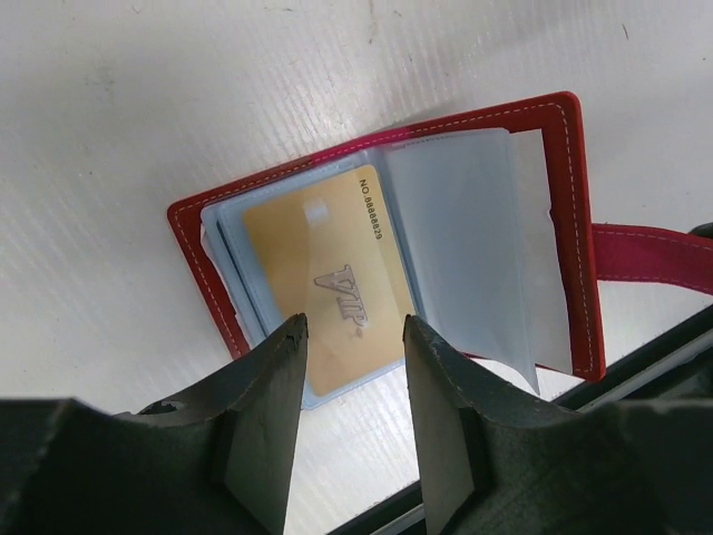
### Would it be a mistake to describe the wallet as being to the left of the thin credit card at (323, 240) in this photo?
Yes.

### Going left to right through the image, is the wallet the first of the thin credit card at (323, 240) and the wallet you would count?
No.

